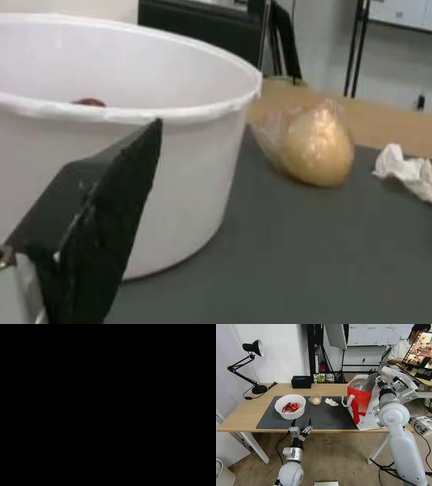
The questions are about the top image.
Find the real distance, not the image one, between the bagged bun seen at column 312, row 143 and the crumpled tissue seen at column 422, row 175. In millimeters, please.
roughly 150mm
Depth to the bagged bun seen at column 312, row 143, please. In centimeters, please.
It's about 38.8cm away.
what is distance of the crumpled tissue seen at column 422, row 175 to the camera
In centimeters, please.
Its depth is about 42.5cm.
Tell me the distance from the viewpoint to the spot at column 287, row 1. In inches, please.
109.4in, roughly.
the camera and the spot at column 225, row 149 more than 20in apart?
no
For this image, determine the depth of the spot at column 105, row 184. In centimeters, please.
It's 9.7cm away.
